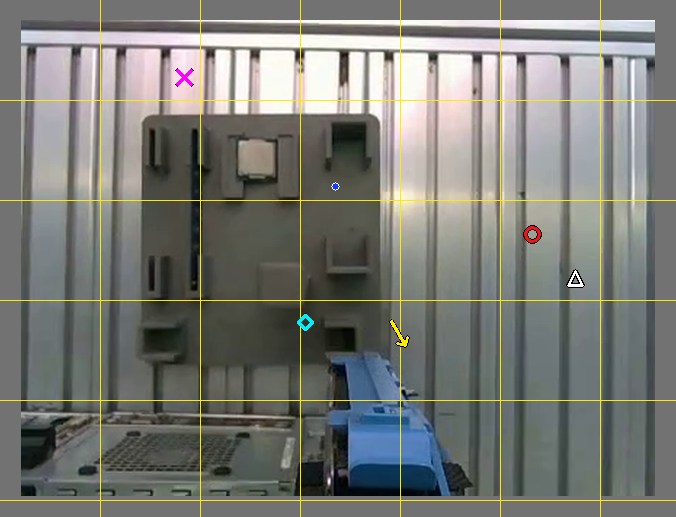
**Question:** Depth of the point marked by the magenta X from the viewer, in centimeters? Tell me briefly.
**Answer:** The point marked by the magenta X sits about 51.6 centimetres away.

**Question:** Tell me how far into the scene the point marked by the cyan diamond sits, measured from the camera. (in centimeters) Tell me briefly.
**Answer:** Depth: 50.1 centimetres.

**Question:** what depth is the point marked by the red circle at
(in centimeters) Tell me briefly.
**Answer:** 51.5 centimetres, roughly.

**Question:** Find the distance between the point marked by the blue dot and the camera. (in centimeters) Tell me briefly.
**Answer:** 50.5 centimetres or so.

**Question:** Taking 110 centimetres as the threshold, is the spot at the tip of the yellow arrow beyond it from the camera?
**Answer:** No

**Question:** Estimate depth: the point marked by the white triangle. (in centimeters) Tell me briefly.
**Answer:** Looks like 51.4 centimetres.

